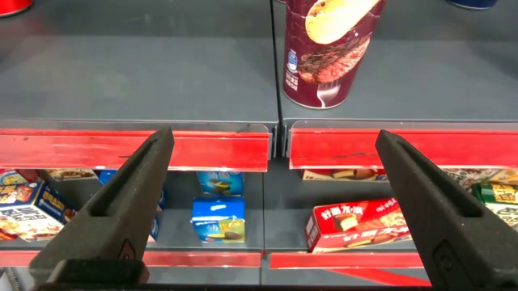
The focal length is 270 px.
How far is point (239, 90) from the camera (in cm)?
25.9
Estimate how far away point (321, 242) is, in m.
0.49
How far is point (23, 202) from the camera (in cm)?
44.9
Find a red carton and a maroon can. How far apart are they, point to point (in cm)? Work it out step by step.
Red carton: pixel (351, 225), depth ≈ 47.9 cm
Maroon can: pixel (329, 24), depth ≈ 18.1 cm
Difference in the image plane ≈ 25.8 cm
Depth difference = 47.9 - 18.1 = 29.8 cm
Straight-line distance = √(difference in the image plane² + depth difference²) = √(25.8² + 29.8²) = 39.4 cm
